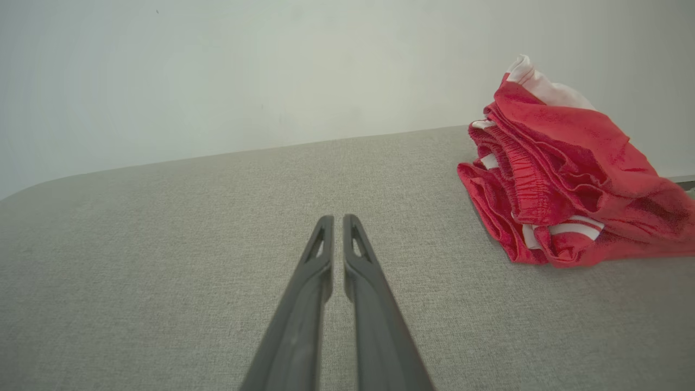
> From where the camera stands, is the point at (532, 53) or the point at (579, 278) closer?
the point at (579, 278)
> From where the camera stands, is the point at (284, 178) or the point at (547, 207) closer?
the point at (547, 207)
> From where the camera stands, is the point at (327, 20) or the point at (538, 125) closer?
the point at (538, 125)
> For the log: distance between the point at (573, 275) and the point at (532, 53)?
about 57.8 cm
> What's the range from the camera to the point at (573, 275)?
about 19.5 cm
